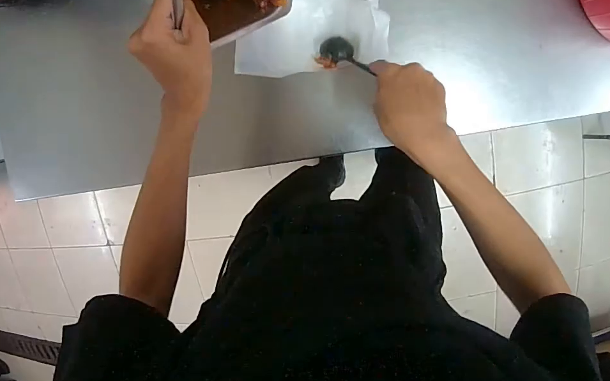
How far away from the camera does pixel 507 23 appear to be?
490 millimetres

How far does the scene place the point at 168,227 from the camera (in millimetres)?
378

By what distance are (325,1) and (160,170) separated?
32.6 cm

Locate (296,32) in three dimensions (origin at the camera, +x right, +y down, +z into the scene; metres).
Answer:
(-0.012, -0.212, 0.500)

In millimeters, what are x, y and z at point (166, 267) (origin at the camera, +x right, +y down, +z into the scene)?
(-144, 82, 390)

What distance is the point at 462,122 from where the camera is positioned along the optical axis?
0.543 meters

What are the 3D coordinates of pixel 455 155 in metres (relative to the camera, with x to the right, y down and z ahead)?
(0.137, -0.031, 0.341)

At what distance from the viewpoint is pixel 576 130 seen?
3.920ft

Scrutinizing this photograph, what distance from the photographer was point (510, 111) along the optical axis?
51.9 centimetres

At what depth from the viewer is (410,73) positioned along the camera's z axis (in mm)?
356

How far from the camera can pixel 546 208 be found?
130.2cm

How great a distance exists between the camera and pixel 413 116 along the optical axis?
0.345 m

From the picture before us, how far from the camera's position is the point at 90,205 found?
1503 millimetres
